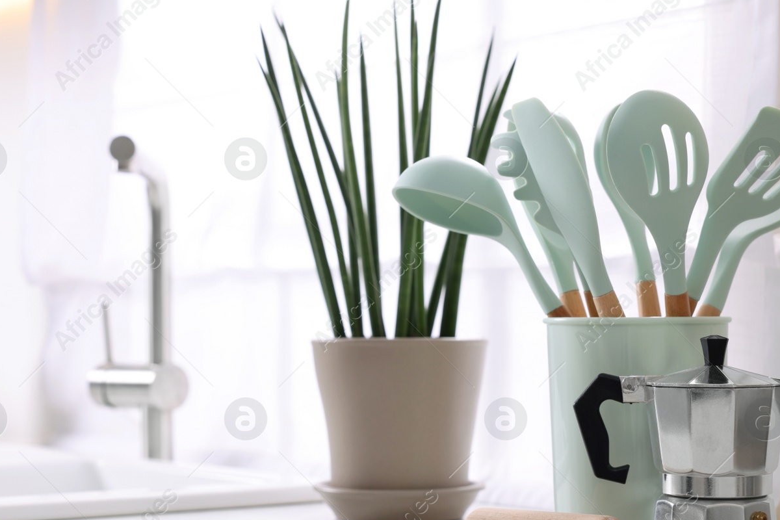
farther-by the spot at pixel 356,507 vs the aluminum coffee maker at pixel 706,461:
33 cm
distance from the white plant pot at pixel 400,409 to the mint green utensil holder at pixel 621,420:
29 cm
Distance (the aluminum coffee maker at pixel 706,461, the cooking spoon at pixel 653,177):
24 cm
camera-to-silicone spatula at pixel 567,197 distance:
112 cm
